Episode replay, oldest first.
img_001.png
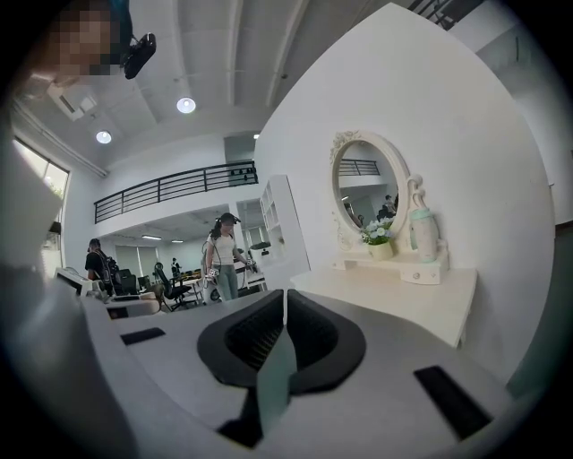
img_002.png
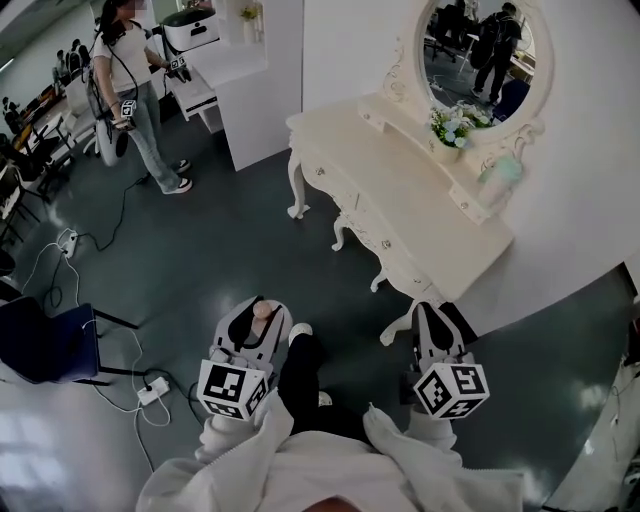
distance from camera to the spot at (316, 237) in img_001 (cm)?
137 cm.
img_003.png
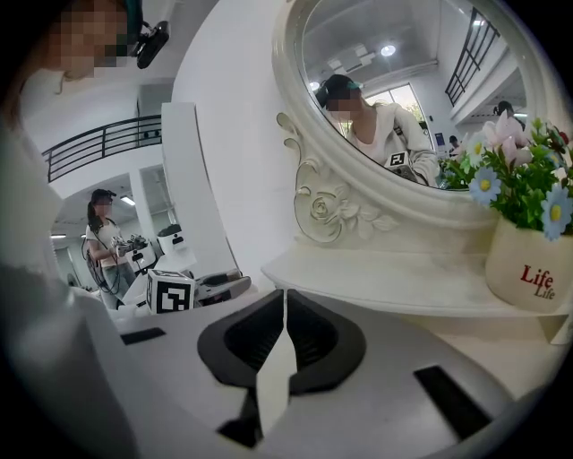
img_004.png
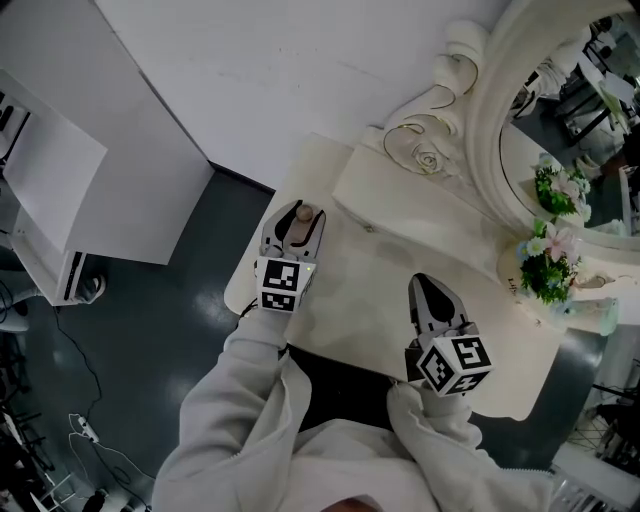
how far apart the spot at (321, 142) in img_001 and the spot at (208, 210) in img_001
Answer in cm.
359 cm.
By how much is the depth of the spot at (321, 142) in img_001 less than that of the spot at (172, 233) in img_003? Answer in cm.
63 cm.
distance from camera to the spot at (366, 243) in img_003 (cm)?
24 cm.
